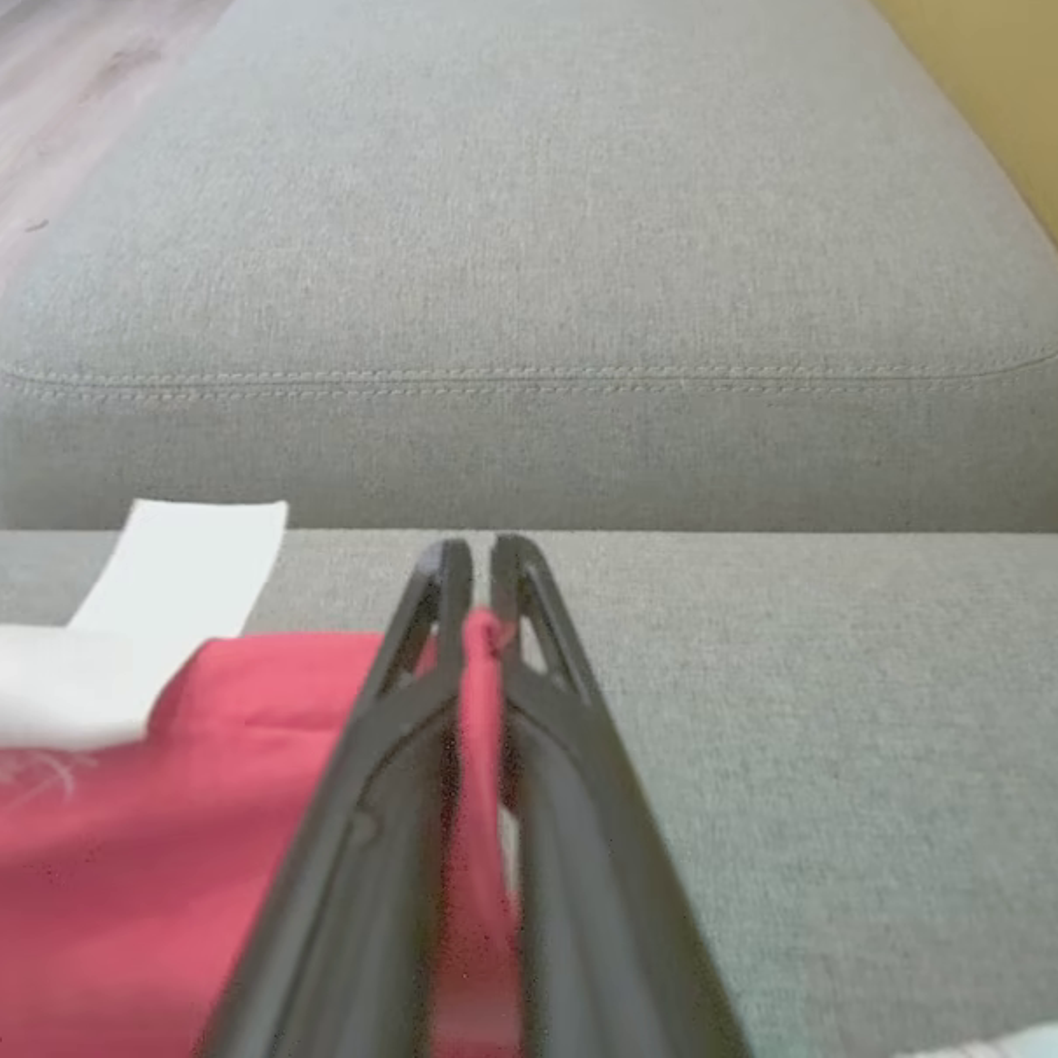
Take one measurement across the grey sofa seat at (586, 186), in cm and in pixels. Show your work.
True size ≈ 50.0 cm
Edges: (86, 186), (1009, 186)
Size in the image = 1009 - 86 = 923 px
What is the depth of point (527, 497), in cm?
38.5
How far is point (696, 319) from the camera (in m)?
0.375
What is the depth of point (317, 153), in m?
0.469
